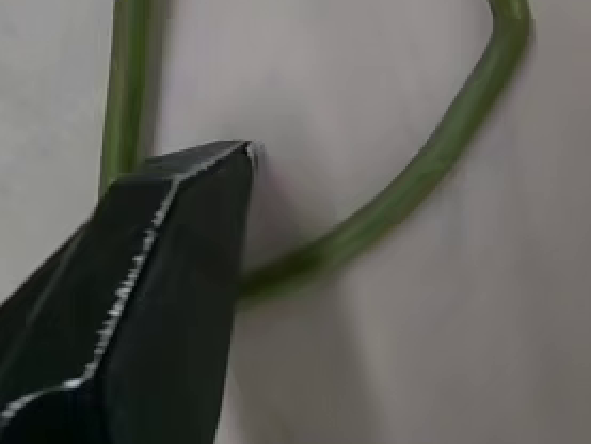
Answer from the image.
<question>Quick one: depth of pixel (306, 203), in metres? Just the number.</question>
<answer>0.119</answer>
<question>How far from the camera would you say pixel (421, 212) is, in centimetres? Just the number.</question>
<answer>11.7</answer>
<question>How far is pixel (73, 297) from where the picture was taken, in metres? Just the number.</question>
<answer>0.068</answer>
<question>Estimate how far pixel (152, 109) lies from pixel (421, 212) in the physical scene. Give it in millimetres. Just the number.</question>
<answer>40</answer>
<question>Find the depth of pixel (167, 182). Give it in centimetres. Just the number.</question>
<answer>7.9</answer>
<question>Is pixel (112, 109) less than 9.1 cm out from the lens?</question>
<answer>Nope</answer>
